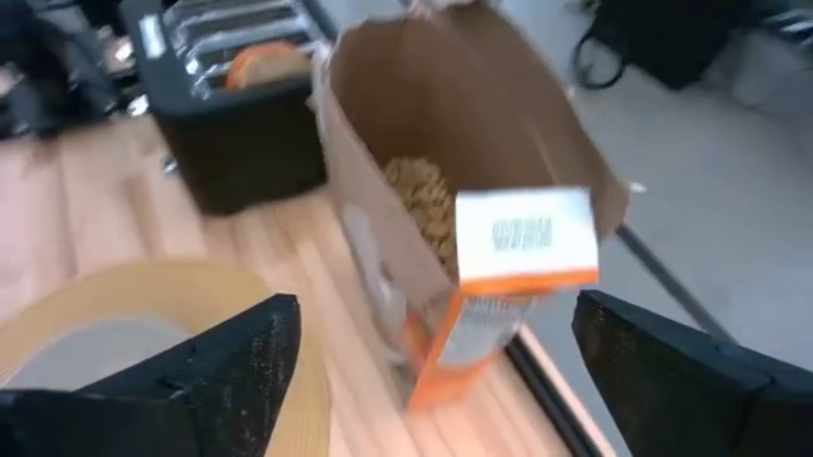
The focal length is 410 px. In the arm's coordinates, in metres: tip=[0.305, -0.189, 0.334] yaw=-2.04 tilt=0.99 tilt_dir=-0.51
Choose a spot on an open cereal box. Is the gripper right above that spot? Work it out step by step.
Open cereal box: at (470, 202)
Where the gripper would land: below the picture
Gap right in the picture ≈ 0.021 m
Gap up in the picture ≈ 0.067 m
Picture right, in the arm's axes = (cos(yaw), sin(yaw)) = (cos(-2.04), sin(-2.04)) = (-0.452, -0.892)
Picture up, in the arm's axes = (-sin(yaw), cos(yaw)) = (0.892, -0.452)
Move = gap right × picture right + gap up × picture up = 0.021 × (-0.452, -0.892) + 0.067 × (0.892, -0.452) = (0.050, -0.049) m
New position = tip + move = (0.305, -0.189) + (0.050, -0.049) = (0.355, -0.238) m
Distance to move = √(0.050² + (-0.049)²) = 0.070 m
Lined up (within 0.02 m)? 0.070 ≥ 0.02, so no
